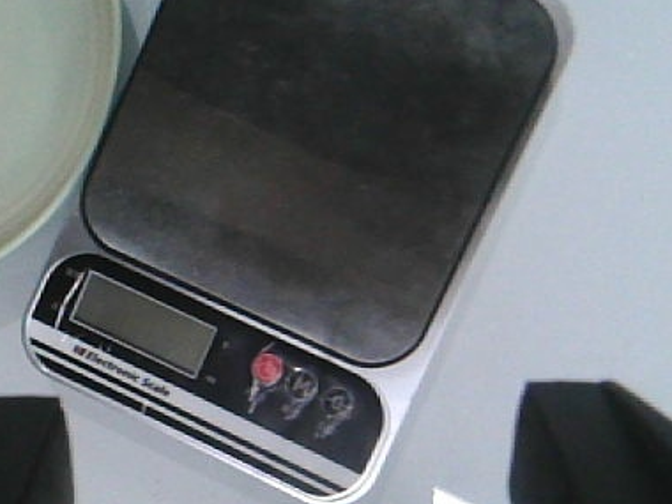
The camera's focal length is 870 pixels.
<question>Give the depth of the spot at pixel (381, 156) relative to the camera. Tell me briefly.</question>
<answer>Somewhere near 30.8 cm.</answer>
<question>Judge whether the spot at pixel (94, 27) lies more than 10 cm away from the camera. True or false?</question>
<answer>true</answer>
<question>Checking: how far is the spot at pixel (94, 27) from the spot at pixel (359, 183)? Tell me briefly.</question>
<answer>Roughly 12.5 cm in a straight line.</answer>
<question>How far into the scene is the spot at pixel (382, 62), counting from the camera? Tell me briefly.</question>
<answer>Roughly 30.7 cm from the viewpoint.</answer>
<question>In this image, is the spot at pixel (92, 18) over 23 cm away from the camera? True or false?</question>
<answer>true</answer>
